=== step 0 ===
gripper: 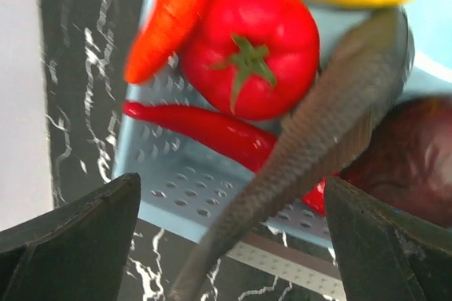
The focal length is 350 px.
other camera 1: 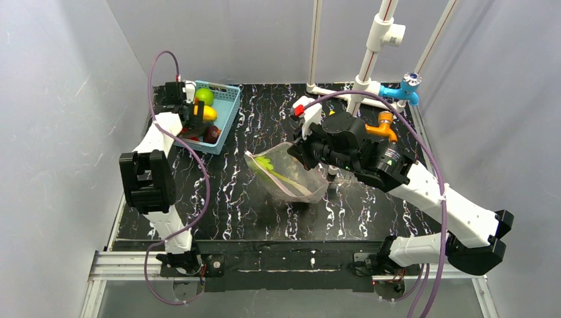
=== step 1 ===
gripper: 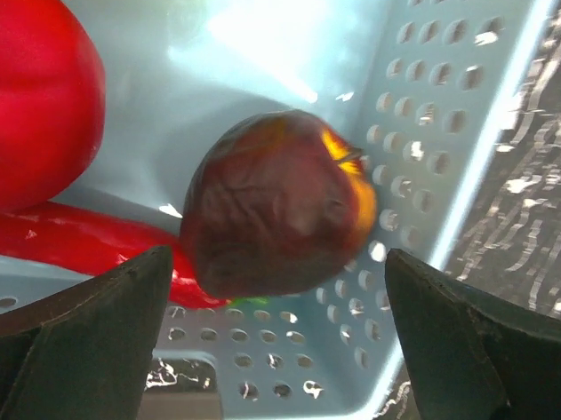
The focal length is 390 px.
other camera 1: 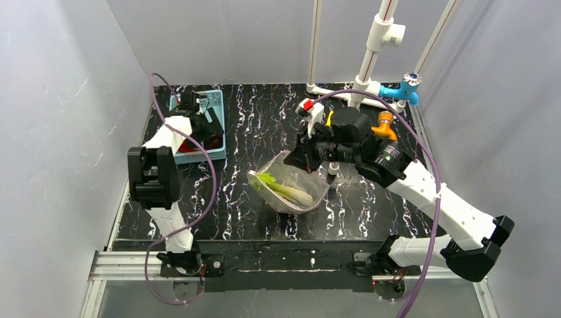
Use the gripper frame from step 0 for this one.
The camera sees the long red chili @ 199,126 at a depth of 19.9cm.
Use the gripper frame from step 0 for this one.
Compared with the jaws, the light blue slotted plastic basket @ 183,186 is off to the left.
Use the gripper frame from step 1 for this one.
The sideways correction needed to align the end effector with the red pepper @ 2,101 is 7.5cm left.
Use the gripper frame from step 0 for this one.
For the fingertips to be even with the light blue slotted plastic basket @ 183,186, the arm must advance 3.8cm.
